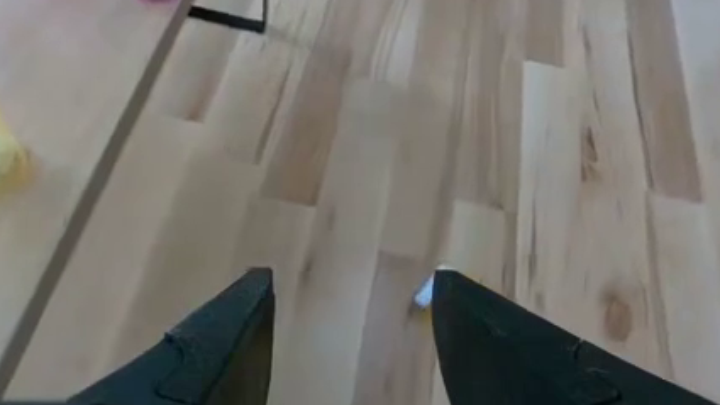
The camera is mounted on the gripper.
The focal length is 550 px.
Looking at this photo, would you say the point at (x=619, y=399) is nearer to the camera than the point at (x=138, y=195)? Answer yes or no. Yes.
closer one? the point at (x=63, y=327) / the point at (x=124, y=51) point at (x=124, y=51)
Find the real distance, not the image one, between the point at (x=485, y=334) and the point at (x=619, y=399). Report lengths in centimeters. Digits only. 2.3
